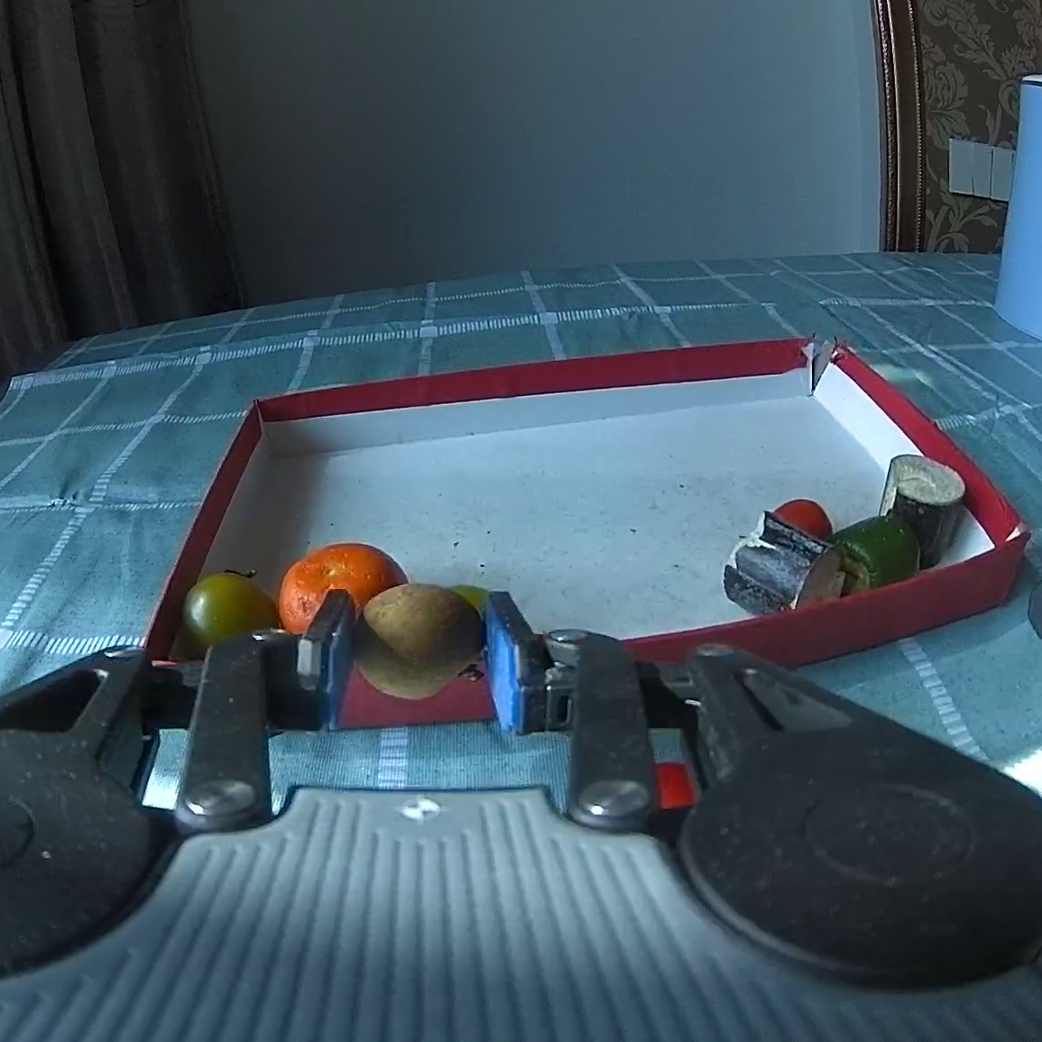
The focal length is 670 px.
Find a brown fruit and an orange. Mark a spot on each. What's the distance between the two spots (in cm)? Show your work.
Brown fruit: at (419, 636), depth ~ 13.8 cm
Orange: at (354, 567), depth ~ 21.2 cm
Difference across the image ~ 2.1 cm
Depth difference = 21.2 - 13.8 = 7.4 cm
Distance = sqrt(difference across the image**2 + depth difference**2) = sqrt(2.1**2 + 7.4**2) = 7.7 cm
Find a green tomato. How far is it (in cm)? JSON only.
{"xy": [228, 603], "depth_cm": 20.9}
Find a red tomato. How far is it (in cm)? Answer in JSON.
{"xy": [809, 510], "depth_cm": 22.1}
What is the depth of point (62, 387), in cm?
51.6
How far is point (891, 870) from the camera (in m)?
0.040
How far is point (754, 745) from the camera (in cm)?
6.4
